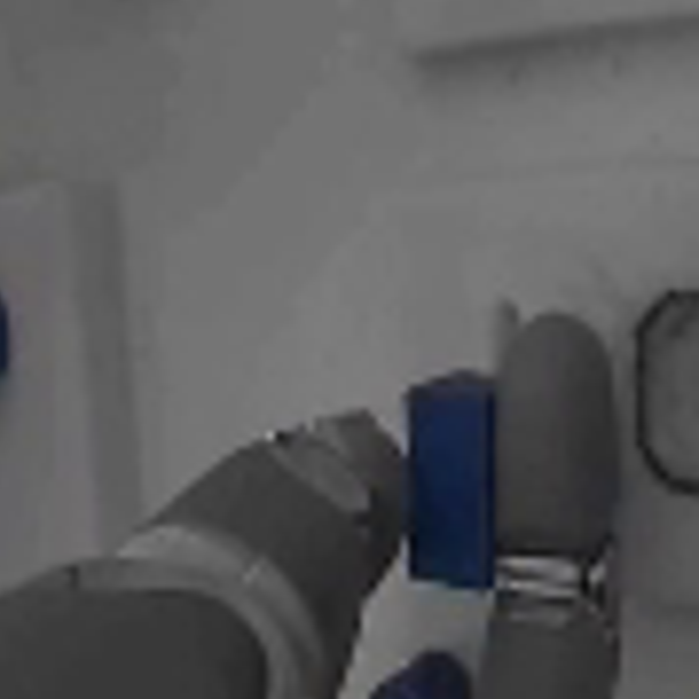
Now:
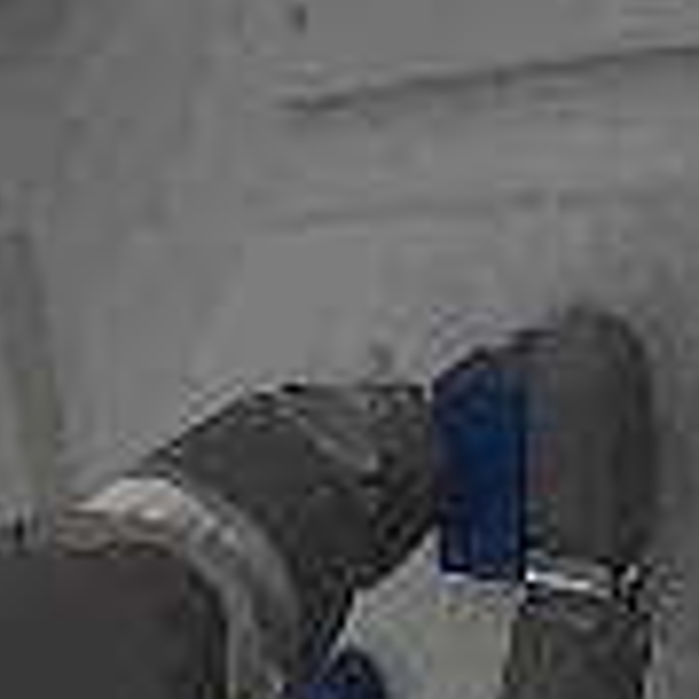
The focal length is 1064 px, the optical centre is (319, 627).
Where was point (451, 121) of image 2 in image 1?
[598, 81]
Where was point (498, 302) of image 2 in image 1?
[643, 261]
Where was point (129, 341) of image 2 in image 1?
[219, 312]
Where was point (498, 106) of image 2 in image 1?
[650, 65]
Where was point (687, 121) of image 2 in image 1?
out of view
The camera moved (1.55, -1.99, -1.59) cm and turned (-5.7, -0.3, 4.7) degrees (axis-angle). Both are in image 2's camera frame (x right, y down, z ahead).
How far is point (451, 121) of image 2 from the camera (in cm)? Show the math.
Same point in image 1: (598, 81)
Lens distortion: too large to triangulate
Estimated depth ~ 15.2 cm
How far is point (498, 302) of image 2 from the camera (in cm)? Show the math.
Same point in image 1: (643, 261)
Lens distortion: too large to triangulate
Estimated depth ~ 14.9 cm
